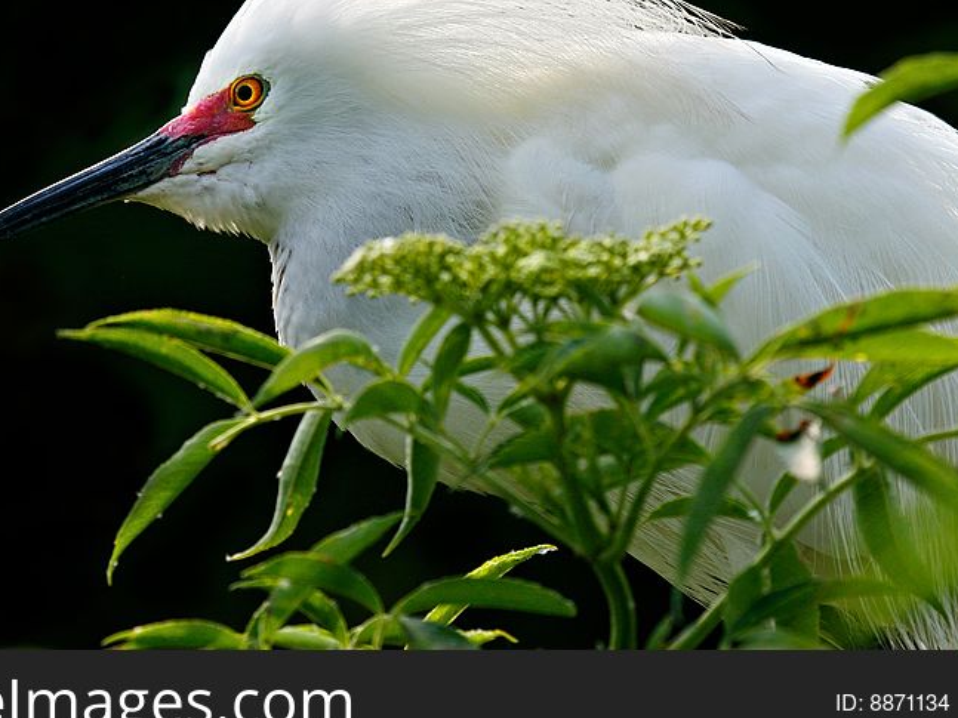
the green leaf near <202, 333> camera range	0.67 m
